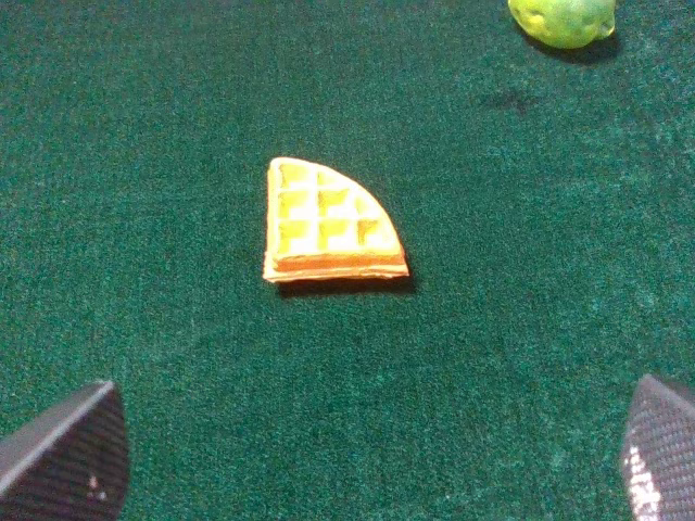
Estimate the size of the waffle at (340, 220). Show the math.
Physical size ≈ 7.6 cm
Edge pixels: (266, 220), (390, 220)
Apparent size = 390 - 266 = 124 px
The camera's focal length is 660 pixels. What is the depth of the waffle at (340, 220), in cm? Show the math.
Depth = focal length · physical size / apparent size = 660 · 7.6 / 124 = 40.5 cm
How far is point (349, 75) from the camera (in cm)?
50.8
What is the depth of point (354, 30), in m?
0.535
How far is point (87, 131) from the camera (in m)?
0.476
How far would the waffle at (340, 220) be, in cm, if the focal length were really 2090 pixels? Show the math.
Depth = focal length · physical size / apparent size = 2090 · 7.6 / 124 = 128.1 cm
